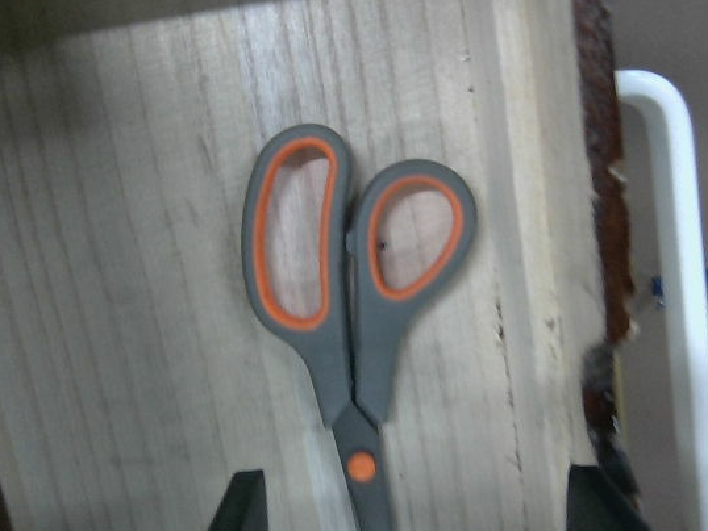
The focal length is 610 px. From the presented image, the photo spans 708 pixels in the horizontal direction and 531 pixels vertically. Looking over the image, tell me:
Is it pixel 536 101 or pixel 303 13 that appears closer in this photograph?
pixel 536 101

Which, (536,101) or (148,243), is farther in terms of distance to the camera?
(148,243)

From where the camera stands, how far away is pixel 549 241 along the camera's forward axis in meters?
0.17

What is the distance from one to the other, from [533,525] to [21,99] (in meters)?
0.23

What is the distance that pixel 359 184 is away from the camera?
212 millimetres

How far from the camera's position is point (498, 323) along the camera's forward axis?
21.7 centimetres

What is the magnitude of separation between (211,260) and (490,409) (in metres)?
0.11

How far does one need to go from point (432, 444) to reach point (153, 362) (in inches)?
4.12

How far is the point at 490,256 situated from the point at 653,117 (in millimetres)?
67

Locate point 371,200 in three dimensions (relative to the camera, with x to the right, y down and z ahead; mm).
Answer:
(6, -22, 205)

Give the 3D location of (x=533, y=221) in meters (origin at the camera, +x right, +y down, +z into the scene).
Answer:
(0.051, -0.013, 0.174)

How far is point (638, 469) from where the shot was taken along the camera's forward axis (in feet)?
1.12

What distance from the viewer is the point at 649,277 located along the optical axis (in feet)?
1.07

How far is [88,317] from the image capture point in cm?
21.6

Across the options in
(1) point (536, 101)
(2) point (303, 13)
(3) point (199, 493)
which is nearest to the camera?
(1) point (536, 101)

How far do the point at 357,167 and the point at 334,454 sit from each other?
0.10 meters

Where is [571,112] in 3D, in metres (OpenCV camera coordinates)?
(0.052, -0.037, 0.145)

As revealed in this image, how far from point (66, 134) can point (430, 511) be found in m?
0.18

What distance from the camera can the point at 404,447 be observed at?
0.22 m

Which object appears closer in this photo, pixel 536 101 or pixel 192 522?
pixel 536 101

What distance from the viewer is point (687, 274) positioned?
0.580 ft

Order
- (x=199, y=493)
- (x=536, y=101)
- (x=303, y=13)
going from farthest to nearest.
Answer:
1. (x=199, y=493)
2. (x=303, y=13)
3. (x=536, y=101)

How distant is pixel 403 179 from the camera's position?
0.21 m
